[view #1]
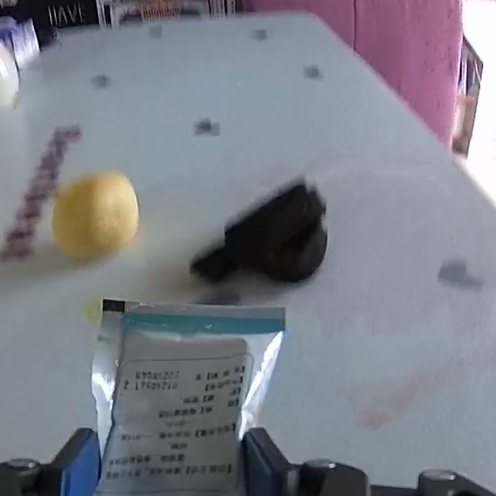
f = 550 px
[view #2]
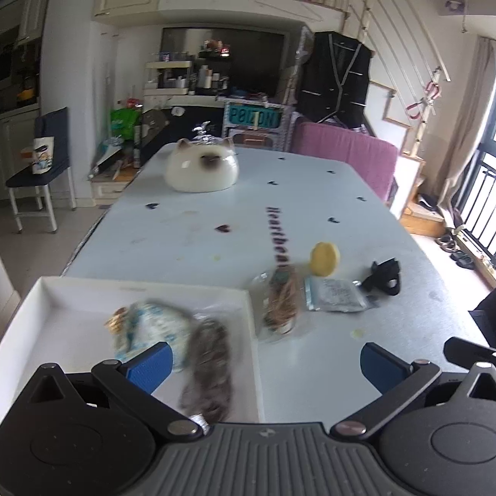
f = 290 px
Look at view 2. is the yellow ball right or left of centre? right
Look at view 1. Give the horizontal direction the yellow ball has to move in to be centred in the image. right
